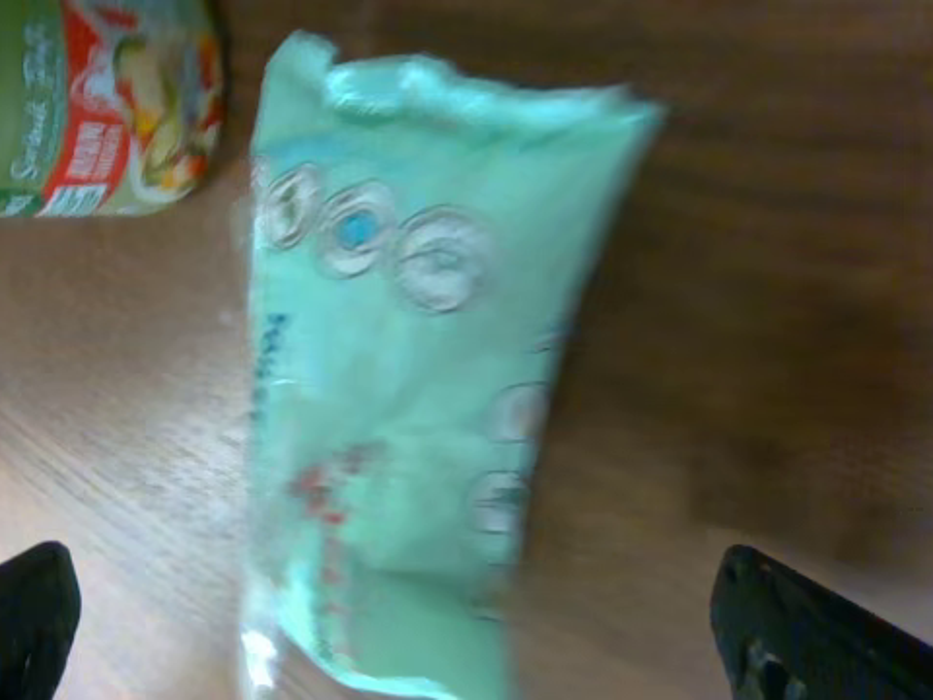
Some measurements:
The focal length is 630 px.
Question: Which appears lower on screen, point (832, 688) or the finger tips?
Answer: point (832, 688)

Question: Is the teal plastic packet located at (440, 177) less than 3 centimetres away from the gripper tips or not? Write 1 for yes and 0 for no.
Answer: 0

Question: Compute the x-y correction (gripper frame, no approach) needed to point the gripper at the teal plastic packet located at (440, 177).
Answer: right: 0.8 centimetres, up: 5.5 centimetres

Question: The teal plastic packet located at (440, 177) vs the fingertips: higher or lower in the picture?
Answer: higher

